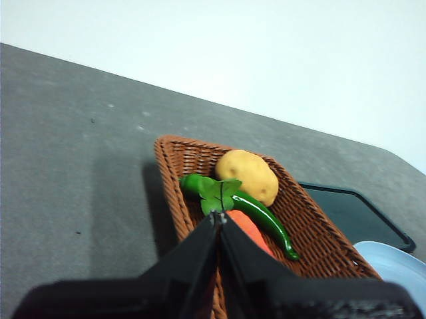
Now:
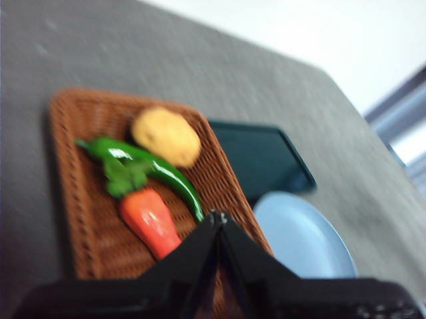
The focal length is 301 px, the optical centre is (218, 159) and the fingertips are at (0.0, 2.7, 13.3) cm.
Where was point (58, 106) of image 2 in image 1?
[159, 143]
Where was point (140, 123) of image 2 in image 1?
[222, 160]
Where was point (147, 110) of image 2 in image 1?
[227, 152]
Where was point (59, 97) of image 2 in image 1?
[160, 138]
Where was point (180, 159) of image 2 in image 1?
[261, 193]
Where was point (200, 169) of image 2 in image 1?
[281, 205]
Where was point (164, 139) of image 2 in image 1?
[245, 171]
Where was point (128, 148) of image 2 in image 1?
[214, 180]
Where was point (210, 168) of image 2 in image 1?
[292, 204]
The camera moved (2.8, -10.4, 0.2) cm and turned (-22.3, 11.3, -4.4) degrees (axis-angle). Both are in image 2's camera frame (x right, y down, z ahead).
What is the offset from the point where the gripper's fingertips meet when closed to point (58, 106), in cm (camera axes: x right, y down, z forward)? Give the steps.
In image 1: (159, 143)
Lens distortion: small
Corrected for the turn = (159, 143) rotated by (22.3, -11.3, 4.4) degrees = (89, 2)
Shift in y = 2 − 106 = -104 px
Pixels from centre = 2 − 159 = -157 px
Depth = (focal length × move down − pixels from centre × move ahead) / shift = (301 × (-10.4) − (-157) × 0.2) / (-104) = (-3130.4 − (-31.4)) / (-104) = -3099 / (-104) = 29.8 cm
Right of the camera = (x − centre x) × depth / focal length = (58 − 218) × 29.8 / 301 = -15.8 cm
Down from the camera = (y − centre y) × depth / focal length = (106 − 159) × 29.8 / 301 = -5.2 cm
Offset = (right, down, depth) − fingertips = (-15.8, -5.2, 29.8) − (0.0, 2.7, 13.3) = (-15.8, -7.9, 16.5) cm
Between the fingers? no
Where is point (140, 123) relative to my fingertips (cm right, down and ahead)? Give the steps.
In image 1: (222, 160)
Lens distortion: small
Corrected for the turn = (222, 160) rotated by (22.3, -11.3, 4.4) degrees = (164, 33)
Shift in y = 33 − 123 = -90 px
Pixels from centre = 33 − 159 = -126 px
Depth = (focal length × move down − pixels from centre × move ahead) / shift = (301 × (-10.4) − (-126) × 0.2) / (-90) = (-3130.4 − (-25.2)) / (-90) = -3105.2 / (-90) = 34.5 cm
Right of the camera = (x − centre x) × depth / focal length = (140 − 218) × 34.5 / 301 = -8.9 cm
Down from the camera = (y − centre y) × depth / focal length = (123 − 159) × 34.5 / 301 = -4.1 cm
Offset = (right, down, depth) − fingertips = (-8.9, -4.1, 34.5) − (0.0, 2.7, 13.3) = (-8.9, -6.8, 21.2) cm
Between the fingers? no
